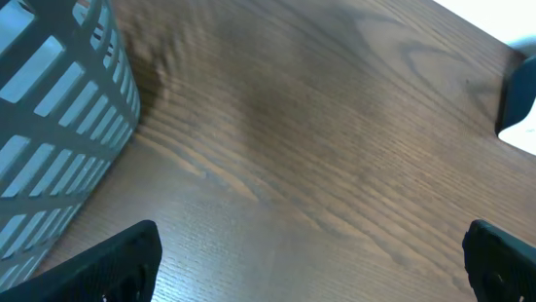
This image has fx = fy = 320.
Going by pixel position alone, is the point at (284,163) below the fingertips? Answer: No.
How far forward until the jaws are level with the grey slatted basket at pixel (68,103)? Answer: The grey slatted basket at pixel (68,103): 10.6 cm.
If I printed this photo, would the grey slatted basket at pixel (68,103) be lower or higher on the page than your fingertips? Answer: The grey slatted basket at pixel (68,103) is higher in the photo.
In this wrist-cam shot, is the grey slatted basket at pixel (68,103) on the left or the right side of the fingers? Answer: Left!
